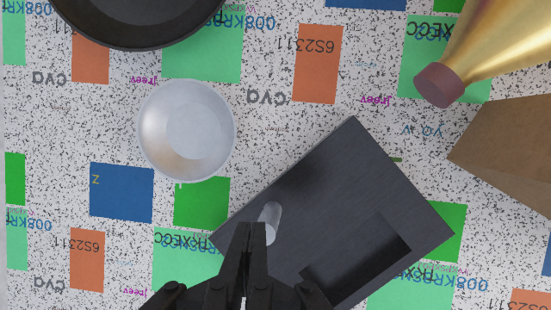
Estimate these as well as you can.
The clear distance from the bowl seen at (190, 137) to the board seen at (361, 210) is 35 millimetres.
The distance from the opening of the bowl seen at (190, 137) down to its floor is 16 millimetres.
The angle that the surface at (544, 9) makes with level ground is 26°.
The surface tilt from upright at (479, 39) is 53°.
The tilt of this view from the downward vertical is 8°.
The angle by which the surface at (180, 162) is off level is 36°.
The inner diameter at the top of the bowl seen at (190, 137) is 80 millimetres.
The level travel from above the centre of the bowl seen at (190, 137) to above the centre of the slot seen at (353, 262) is 170 millimetres.
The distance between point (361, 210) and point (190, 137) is 153 millimetres.
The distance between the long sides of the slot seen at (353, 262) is 41 millimetres.
